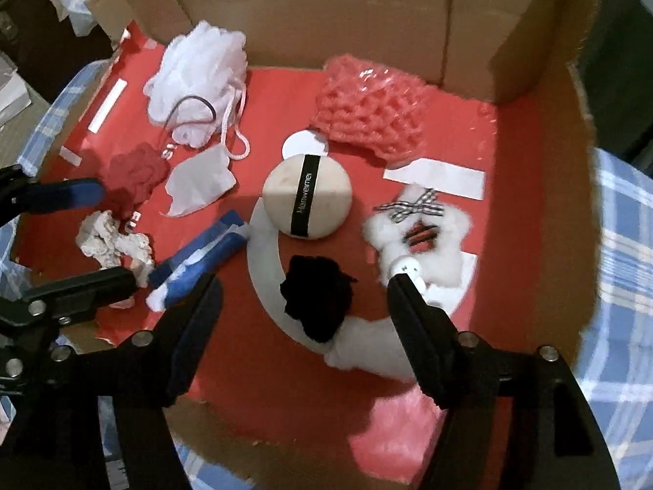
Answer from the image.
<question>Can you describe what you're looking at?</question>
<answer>I see a shallow cardboard box with a red lining, holding soft items such as a white mesh pouf, a powder puff, a black fuzzy item and a coral-red foam net, with blue plaid cloth around the box.</answer>
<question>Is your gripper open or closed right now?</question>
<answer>It's open.</answer>
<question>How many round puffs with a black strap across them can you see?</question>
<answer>There is one round puff with a black strap.</answer>
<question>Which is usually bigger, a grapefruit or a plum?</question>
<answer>A grapefruit.</answer>
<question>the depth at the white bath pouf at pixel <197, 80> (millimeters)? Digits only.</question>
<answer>178</answer>
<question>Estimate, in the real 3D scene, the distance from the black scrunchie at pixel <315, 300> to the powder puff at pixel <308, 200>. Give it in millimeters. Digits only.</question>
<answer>63</answer>
